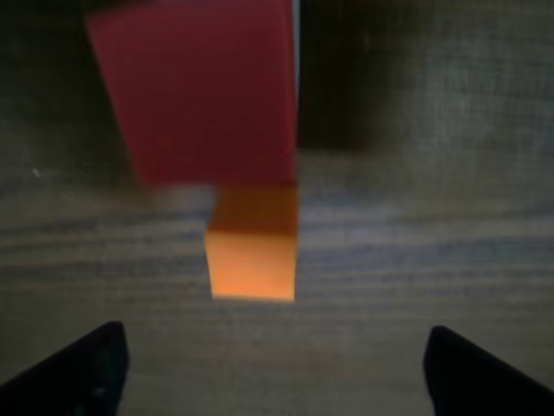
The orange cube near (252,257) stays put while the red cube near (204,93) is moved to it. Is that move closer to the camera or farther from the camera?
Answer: Farther.
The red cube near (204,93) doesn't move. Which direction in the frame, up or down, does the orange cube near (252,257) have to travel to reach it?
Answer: Up.
